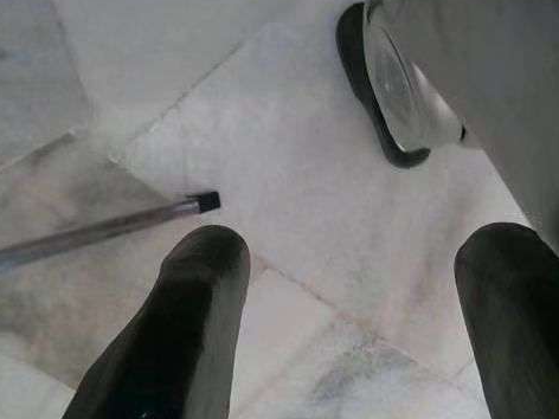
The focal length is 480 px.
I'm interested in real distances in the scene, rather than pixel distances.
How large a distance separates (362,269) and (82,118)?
367mm

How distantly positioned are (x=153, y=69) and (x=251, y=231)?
211 millimetres

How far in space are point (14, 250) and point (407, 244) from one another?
40.4 cm

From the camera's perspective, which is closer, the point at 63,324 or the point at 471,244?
the point at 471,244

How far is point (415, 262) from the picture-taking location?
565mm

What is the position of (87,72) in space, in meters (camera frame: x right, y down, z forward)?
(-0.210, -0.149, 0.546)

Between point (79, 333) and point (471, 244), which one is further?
point (79, 333)

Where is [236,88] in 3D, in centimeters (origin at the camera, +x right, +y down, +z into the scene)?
(-4.6, -13.4, 54.0)

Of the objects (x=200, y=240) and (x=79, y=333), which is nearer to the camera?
(x=200, y=240)

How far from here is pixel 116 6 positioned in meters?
0.530

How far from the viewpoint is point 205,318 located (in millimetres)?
70

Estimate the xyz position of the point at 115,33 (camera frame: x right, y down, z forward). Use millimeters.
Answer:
(-176, -189, 536)

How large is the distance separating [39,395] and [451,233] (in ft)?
1.866

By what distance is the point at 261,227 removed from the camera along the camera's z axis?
0.570 m

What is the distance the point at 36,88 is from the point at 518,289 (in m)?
0.587

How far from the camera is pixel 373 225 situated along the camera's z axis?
561 mm

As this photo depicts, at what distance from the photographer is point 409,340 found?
58.5 centimetres

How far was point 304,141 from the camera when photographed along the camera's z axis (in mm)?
547

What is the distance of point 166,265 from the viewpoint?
85 mm

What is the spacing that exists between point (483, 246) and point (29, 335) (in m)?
0.652

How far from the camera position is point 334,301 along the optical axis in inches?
22.88
